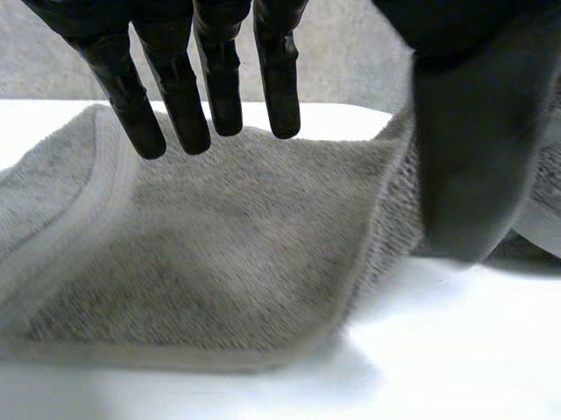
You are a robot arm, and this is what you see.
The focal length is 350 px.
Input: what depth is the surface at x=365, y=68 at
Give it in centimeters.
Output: About 98.1 centimeters.
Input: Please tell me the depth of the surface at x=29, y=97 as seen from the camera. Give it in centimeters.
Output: About 55.0 centimeters.
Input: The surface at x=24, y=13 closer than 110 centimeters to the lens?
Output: Yes.
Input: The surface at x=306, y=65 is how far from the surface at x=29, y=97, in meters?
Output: About 0.587 meters.
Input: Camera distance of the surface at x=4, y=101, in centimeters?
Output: About 52.0 centimeters.
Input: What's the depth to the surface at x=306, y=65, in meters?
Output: About 0.853 meters.
